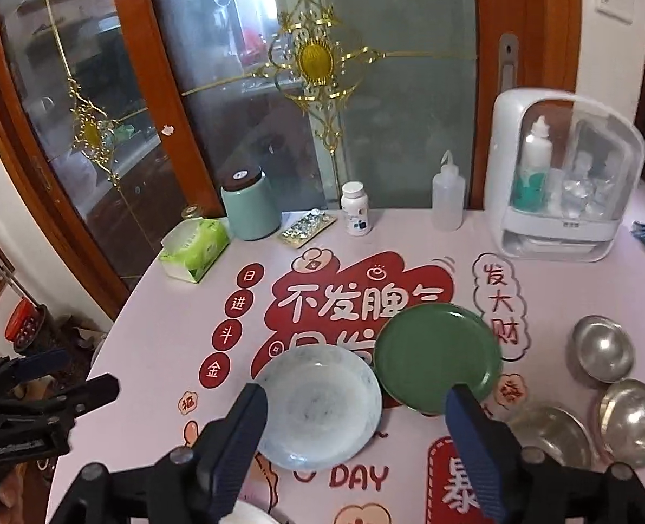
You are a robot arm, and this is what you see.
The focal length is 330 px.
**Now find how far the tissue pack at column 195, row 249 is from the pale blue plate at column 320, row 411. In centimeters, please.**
41.5 centimetres.

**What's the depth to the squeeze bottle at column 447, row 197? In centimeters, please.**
57.6 centimetres.

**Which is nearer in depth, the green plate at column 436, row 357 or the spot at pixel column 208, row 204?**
The green plate at column 436, row 357.

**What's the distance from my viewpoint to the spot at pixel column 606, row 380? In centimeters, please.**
28.7 centimetres.

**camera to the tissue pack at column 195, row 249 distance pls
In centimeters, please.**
64.2 centimetres.

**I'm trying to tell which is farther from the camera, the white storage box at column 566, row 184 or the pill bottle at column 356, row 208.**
The pill bottle.

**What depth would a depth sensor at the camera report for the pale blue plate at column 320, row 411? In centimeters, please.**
40.1 centimetres.

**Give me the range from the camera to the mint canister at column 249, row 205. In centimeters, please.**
65.6 centimetres.

